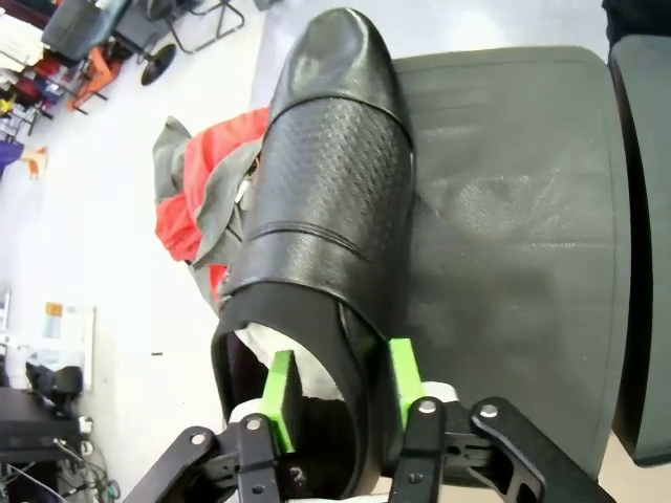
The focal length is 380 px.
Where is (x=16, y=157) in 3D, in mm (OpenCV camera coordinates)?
(-3215, -999, 2725)

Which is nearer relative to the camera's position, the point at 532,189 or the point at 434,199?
the point at 532,189

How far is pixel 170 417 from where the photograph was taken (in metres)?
1.526

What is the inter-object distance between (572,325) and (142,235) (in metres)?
2.066

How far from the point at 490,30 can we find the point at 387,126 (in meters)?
1.549

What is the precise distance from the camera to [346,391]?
0.419 feet

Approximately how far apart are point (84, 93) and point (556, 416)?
3.870 m

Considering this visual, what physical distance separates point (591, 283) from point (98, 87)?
143.51 inches

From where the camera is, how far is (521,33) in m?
1.231

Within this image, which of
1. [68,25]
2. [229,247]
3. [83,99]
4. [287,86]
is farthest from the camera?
[83,99]

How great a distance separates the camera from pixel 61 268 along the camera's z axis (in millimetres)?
2257

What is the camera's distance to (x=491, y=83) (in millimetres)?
178

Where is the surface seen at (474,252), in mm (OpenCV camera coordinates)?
(71, -3, 189)

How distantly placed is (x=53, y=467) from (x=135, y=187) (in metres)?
2.065

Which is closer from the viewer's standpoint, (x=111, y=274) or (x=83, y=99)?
(x=111, y=274)

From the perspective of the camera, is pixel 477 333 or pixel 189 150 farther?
pixel 189 150

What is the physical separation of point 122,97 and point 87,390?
211.4 cm

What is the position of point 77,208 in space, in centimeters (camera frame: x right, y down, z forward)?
(-191.1, -36.3, 231.9)

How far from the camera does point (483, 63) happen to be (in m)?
0.178

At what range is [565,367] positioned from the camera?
0.169 m

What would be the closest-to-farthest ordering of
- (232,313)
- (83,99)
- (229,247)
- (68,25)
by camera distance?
(232,313) → (229,247) → (68,25) → (83,99)

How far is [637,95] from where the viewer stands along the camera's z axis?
5.74 inches

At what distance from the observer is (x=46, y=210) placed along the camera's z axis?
2634mm
